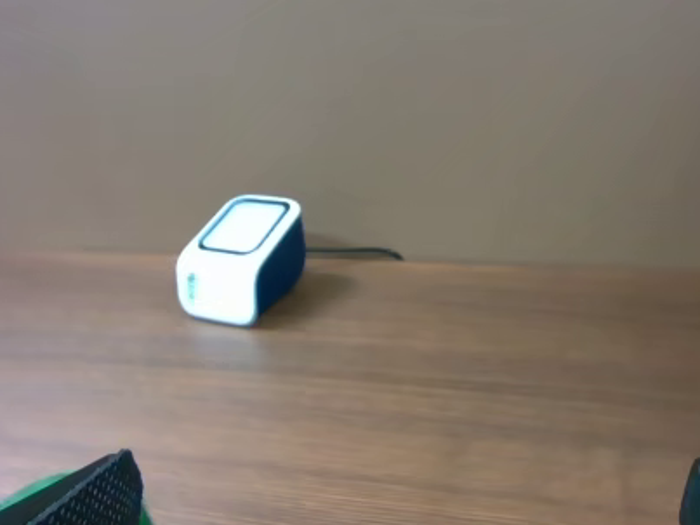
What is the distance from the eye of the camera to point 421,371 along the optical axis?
17.45 inches

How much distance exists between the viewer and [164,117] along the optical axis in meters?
0.65

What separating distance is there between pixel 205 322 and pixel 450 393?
255 mm

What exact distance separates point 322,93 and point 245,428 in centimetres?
34.9

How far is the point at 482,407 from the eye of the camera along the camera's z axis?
1.294 feet

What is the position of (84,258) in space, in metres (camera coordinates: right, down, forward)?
(-0.324, -0.005, 0.732)

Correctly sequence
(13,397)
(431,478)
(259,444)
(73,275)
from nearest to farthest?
(431,478) < (259,444) < (13,397) < (73,275)

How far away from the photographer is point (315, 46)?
57.1cm

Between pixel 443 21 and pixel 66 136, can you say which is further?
pixel 66 136

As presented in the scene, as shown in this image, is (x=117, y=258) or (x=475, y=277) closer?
(x=475, y=277)

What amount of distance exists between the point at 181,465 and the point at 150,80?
43.0cm

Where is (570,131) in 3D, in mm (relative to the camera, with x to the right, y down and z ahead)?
(219, -130, 540)

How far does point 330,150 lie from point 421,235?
0.445 feet

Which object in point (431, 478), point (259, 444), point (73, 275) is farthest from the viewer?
point (73, 275)

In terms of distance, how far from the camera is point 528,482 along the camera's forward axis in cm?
32.6

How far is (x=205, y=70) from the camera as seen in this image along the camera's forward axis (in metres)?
0.61

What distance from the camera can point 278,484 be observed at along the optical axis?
0.35 metres

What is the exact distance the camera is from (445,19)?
528 mm

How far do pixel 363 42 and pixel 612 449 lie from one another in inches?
16.81

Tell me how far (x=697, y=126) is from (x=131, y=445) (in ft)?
1.82

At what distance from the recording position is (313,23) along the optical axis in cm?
56.3

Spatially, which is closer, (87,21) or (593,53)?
(593,53)

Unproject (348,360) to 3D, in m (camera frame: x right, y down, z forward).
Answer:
(0.000, 0.082, 0.470)
